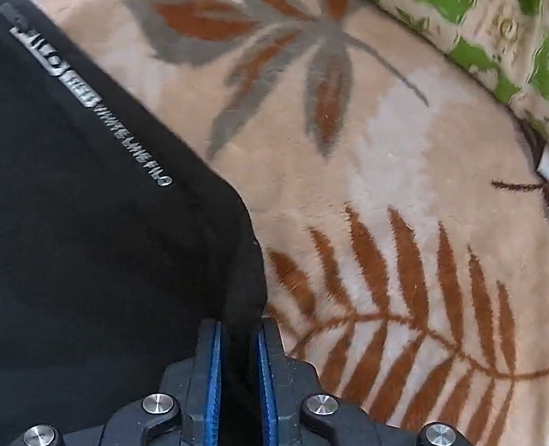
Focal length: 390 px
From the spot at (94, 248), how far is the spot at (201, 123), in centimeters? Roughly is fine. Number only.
7

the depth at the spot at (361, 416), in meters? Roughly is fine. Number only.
0.07

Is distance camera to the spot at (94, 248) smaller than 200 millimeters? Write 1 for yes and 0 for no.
1

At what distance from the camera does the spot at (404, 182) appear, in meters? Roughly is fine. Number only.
0.17

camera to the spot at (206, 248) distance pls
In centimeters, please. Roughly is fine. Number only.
14

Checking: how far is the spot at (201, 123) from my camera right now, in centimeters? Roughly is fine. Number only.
16

